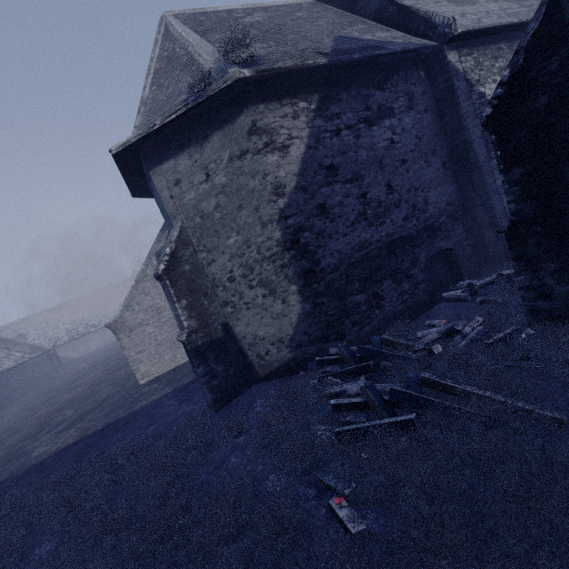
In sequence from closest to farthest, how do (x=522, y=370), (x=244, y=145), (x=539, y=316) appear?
(x=522, y=370) → (x=539, y=316) → (x=244, y=145)

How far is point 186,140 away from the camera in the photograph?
7.21 metres

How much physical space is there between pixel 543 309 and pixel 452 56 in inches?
299

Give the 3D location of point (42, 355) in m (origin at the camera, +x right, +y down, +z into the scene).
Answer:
(-27.70, 8.08, 32.53)

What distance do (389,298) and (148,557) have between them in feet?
23.4

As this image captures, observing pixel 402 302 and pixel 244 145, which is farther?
pixel 402 302

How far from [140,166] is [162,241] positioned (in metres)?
5.98

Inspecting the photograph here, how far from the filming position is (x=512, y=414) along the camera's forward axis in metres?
3.72

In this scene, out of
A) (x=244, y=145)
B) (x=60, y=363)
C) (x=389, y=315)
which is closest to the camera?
(x=244, y=145)

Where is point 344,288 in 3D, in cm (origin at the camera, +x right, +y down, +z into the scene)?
(155, 10, 737)

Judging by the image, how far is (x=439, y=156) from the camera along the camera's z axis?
28.9ft

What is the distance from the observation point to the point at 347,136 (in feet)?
24.7

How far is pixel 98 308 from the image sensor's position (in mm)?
46844

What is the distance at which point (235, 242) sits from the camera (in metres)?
7.51

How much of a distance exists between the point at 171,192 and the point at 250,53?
3.76 meters

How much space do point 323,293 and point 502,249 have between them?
6181mm

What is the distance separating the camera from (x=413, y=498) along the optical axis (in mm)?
3145

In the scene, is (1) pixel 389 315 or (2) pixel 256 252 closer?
(2) pixel 256 252

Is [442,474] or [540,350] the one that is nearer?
[442,474]

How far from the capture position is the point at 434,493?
3.17 meters

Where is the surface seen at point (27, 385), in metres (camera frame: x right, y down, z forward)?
(-24.92, 9.77, 27.55)

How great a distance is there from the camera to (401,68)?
325 inches

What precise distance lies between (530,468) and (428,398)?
1.29 meters
